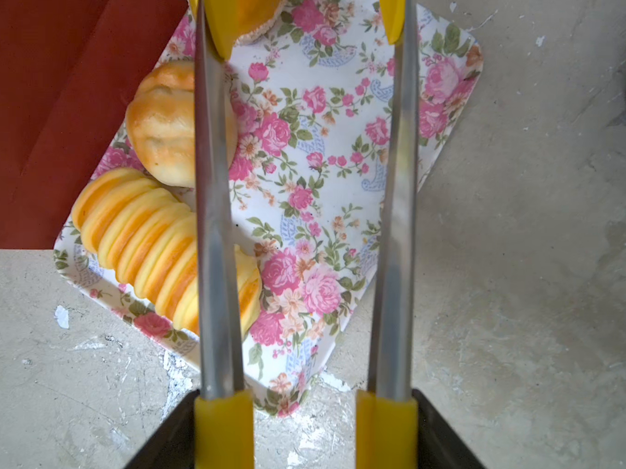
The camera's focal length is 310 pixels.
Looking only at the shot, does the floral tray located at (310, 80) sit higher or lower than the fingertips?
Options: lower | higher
higher
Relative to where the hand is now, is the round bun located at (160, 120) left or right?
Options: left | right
left
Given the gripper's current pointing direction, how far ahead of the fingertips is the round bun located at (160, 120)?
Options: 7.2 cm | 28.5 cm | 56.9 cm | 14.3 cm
14.3 cm
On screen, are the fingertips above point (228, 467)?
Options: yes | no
yes
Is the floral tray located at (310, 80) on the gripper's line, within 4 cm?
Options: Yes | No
No
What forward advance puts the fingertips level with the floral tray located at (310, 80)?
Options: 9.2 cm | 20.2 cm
20.2 cm
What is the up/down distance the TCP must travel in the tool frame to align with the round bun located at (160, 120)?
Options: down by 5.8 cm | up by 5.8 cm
up by 5.8 cm
